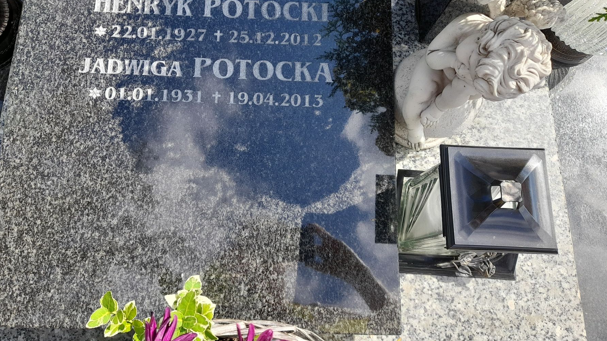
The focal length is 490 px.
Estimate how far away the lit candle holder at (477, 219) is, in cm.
52.3
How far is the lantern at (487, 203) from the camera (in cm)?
52.3
